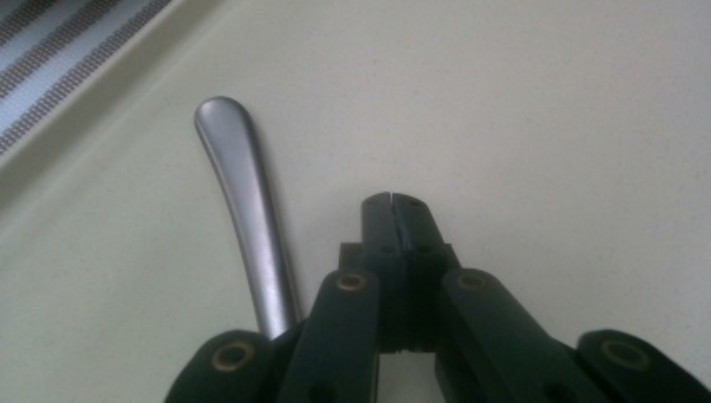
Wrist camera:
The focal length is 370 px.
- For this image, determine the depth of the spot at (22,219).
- Approx. 118 millimeters.
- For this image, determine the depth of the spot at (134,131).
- Approx. 129 millimeters.
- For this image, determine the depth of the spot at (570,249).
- Approx. 115 millimeters.
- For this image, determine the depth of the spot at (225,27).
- Approx. 143 millimeters.
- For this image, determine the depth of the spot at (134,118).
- Approx. 130 millimeters.
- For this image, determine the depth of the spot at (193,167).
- Approx. 125 millimeters.
